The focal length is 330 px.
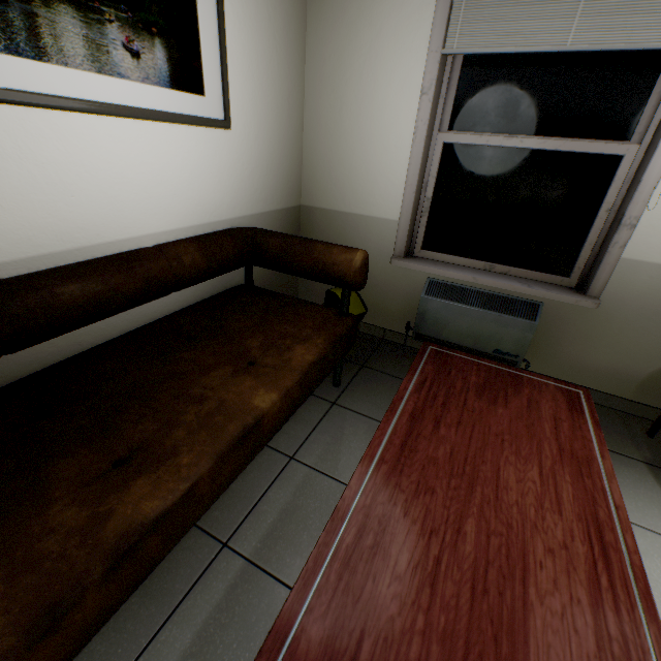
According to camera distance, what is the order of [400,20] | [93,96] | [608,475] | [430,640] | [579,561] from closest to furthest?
[430,640] → [579,561] → [608,475] → [93,96] → [400,20]

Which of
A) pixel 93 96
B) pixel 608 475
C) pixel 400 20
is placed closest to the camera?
pixel 608 475

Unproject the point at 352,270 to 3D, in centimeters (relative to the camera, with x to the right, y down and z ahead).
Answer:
(12, -33, 182)

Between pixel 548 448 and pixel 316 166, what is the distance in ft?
7.82

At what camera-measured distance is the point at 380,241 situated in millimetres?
2600

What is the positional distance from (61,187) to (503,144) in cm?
237

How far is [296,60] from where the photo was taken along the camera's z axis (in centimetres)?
224

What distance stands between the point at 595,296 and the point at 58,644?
279 cm

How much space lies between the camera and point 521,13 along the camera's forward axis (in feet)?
5.66

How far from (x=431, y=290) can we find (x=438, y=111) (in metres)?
1.19

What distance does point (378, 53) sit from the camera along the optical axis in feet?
6.92

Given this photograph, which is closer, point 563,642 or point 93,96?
point 563,642

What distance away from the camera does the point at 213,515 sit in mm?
1448

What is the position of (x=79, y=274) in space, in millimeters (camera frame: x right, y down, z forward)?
(-981, -220, 1289)

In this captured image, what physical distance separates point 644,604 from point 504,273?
77.8 inches

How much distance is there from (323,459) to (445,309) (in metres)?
1.41

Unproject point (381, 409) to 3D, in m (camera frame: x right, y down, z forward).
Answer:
(0.33, 0.51, 2.13)

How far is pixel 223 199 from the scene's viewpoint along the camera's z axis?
6.59 ft

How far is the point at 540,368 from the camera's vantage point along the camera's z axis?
8.00ft

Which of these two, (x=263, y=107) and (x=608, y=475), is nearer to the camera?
(x=608, y=475)

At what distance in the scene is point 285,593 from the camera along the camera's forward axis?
4.00 feet

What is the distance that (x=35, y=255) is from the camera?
1.25 metres
